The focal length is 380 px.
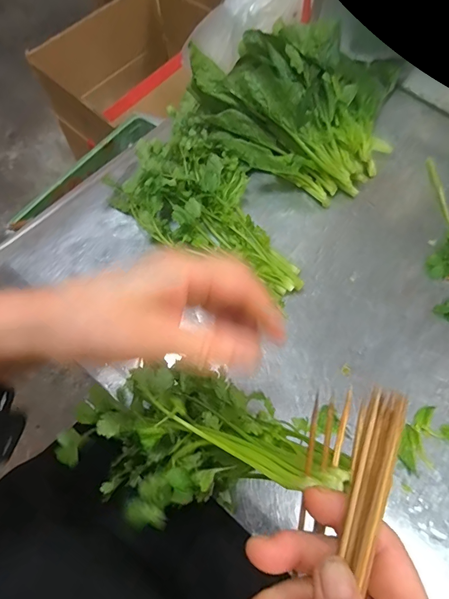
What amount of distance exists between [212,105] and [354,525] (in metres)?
0.484

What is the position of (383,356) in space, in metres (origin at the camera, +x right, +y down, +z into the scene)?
(0.172, 0.062, 0.410)

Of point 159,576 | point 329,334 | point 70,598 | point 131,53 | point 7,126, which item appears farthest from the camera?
point 7,126

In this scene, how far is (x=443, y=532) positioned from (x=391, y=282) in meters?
0.252

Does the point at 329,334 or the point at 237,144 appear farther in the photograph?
the point at 237,144

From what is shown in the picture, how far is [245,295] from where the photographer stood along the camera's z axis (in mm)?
208

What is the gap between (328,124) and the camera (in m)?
0.457

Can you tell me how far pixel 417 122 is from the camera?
55.1 centimetres

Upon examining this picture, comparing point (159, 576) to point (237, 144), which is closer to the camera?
point (159, 576)

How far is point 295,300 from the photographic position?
0.435m

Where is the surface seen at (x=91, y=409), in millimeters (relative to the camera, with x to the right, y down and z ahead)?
(-109, 90, 312)

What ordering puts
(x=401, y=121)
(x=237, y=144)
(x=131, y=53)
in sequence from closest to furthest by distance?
(x=237, y=144)
(x=401, y=121)
(x=131, y=53)

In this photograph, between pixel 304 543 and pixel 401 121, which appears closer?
pixel 304 543

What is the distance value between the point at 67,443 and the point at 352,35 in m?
0.676

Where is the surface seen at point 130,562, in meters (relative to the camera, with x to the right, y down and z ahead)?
(-0.061, 0.171, 0.246)

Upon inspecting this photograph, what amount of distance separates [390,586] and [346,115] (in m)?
0.457

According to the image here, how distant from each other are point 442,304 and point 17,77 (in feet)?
5.851

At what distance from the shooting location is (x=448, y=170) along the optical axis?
51.6cm

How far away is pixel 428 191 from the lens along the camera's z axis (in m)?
0.500

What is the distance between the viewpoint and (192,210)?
1.390 ft

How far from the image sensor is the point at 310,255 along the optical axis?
45.8 cm

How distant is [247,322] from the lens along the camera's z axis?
20.7cm

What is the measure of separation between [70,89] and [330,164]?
35.78 inches
